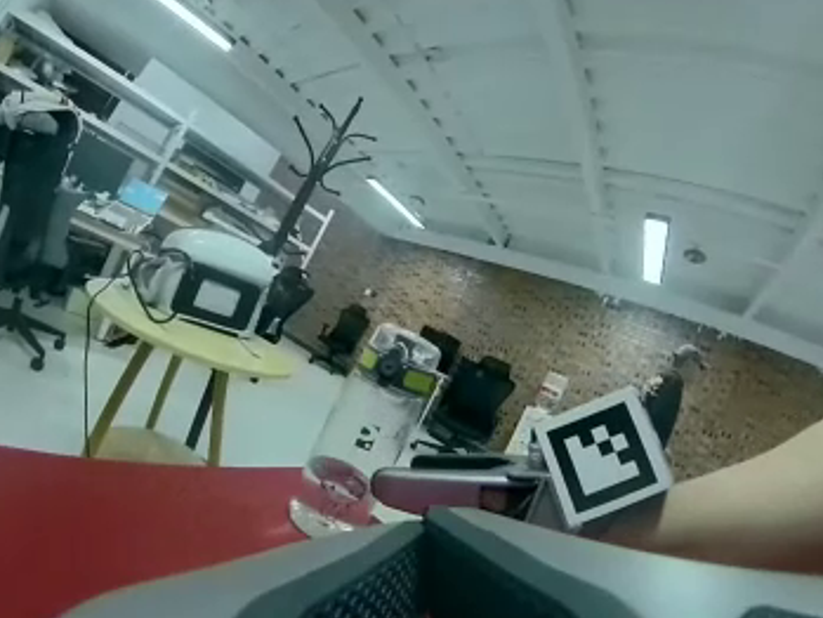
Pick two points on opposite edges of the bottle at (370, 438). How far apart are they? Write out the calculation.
Actual size ≈ 6.3 cm
Edges: (329, 418), (399, 452)
Size in pixels = √((399 − 329)² + (452 − 418)²) = 78 px
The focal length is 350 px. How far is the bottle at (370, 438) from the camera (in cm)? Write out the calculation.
Distance = focal length × actual size ÷ size in pixels = 350 × 6.3 ÷ 78 = 28.3 cm
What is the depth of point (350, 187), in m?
4.74
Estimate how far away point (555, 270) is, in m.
4.37
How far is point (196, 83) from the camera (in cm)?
300.4
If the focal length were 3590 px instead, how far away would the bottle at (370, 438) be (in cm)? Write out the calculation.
Distance = focal length × actual size ÷ size in pixels = 3590 × 6.3 ÷ 78 = 290.0 cm
